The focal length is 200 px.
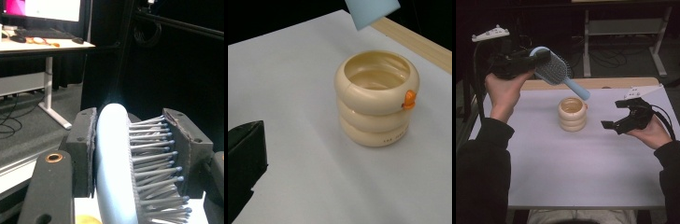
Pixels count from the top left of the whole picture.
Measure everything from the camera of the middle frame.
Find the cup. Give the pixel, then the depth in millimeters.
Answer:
(378,95), 215 millimeters

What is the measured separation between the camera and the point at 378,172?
0.842 feet

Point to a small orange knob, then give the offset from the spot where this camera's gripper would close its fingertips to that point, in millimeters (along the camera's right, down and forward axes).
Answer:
(409,99), offset (64, -20, 105)

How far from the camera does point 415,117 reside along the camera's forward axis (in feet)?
1.02

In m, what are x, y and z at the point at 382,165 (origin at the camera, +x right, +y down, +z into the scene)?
(0.055, 0.070, 0.262)

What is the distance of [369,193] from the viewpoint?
0.24 metres

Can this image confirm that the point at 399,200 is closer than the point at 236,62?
Yes

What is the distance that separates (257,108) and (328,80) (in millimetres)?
136

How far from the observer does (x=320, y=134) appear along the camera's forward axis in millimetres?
304

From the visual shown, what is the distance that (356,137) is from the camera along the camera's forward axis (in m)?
0.27

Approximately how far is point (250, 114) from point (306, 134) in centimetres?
11.1

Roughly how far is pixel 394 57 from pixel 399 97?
0.07 m

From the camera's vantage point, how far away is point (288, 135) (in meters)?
0.31

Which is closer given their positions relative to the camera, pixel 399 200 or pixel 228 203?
pixel 228 203

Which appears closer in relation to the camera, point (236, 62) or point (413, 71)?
point (413, 71)

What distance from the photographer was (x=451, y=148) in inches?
10.64

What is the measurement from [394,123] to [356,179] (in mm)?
84

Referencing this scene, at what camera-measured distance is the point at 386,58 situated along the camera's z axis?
0.27m

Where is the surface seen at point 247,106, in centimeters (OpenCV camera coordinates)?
(-16.1, -0.9, 35.9)
